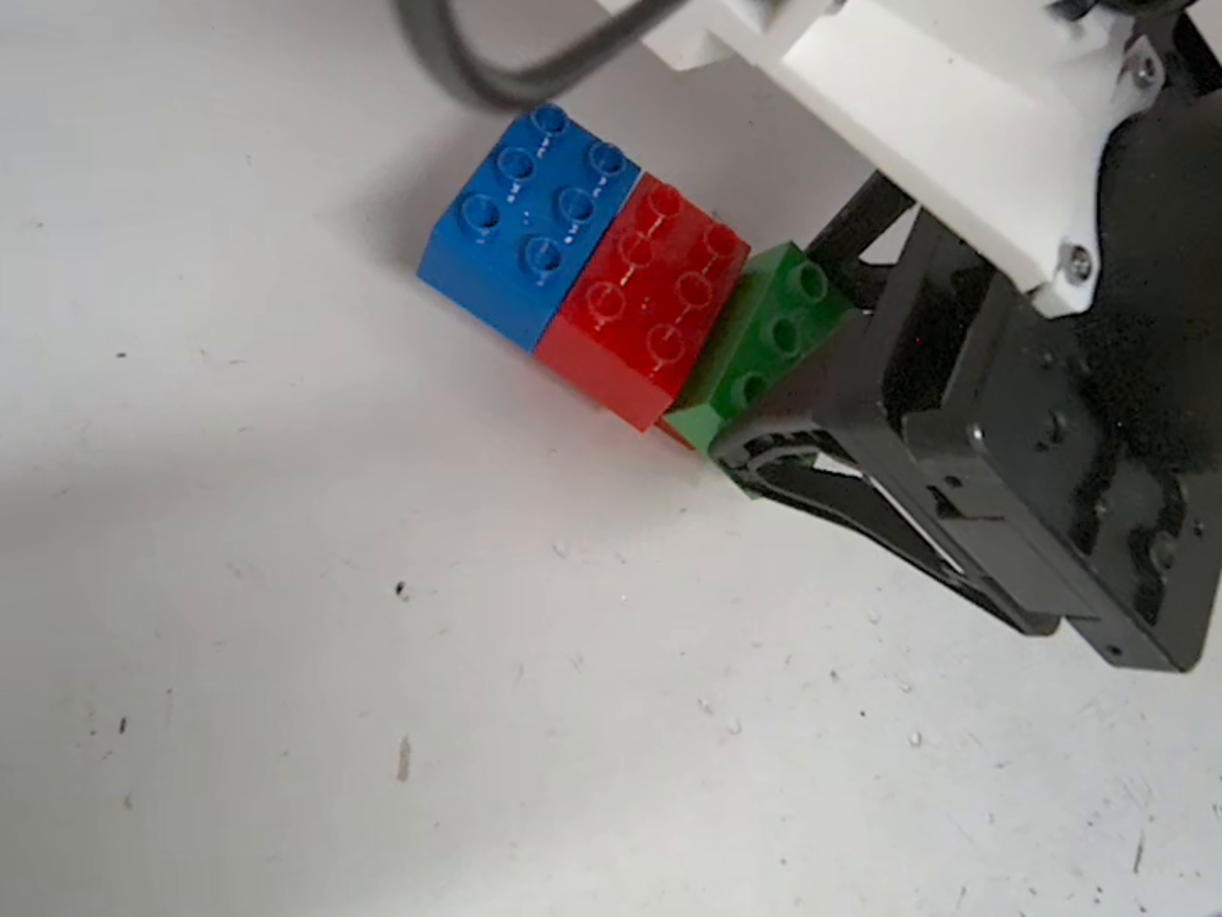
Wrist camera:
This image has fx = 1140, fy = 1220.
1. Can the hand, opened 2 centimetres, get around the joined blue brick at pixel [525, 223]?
no
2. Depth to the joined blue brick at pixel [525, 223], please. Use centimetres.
26.7 centimetres
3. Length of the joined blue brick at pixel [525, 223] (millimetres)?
49 millimetres
